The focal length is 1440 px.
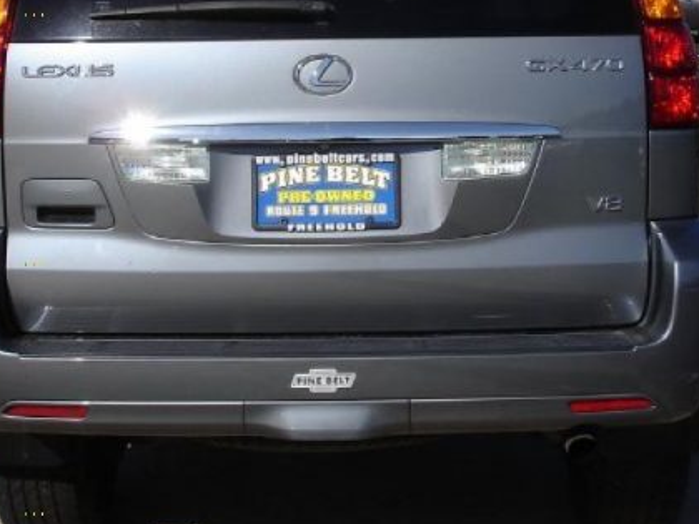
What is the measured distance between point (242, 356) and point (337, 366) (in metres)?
0.23

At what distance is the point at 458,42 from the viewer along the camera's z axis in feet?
11.7

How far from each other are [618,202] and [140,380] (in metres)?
1.26

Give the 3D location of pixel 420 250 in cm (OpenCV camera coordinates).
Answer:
(18, -3, 356)

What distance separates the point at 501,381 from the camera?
3518 millimetres

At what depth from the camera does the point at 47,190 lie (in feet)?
11.8

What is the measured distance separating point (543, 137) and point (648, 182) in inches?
11.8

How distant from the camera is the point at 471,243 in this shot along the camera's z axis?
3.56 metres

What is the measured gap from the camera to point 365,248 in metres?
3.56

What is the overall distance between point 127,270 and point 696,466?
239 cm

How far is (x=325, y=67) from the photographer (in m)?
3.53

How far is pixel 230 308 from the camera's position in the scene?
3.57 m

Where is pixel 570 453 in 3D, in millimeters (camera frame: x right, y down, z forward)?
(612, 530, 4030)

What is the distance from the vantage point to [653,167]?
3625 mm

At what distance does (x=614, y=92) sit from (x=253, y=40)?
0.91 meters

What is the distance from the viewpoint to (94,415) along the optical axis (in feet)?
11.7

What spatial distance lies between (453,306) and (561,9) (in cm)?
81

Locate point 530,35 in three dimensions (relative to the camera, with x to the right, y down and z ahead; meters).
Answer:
(0.45, -0.57, 3.58)
